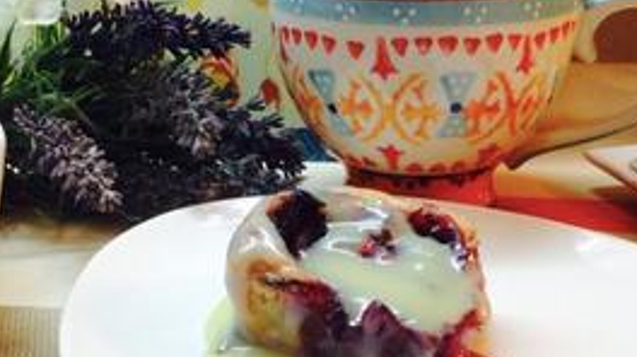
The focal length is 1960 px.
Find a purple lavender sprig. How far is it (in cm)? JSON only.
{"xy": [66, 160], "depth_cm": 66.3}
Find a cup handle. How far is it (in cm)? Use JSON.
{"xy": [589, 54], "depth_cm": 69.0}
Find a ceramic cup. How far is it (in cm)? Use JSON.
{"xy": [447, 61], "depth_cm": 64.5}
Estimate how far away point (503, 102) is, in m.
0.66
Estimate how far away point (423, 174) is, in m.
0.67
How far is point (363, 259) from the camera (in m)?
0.57
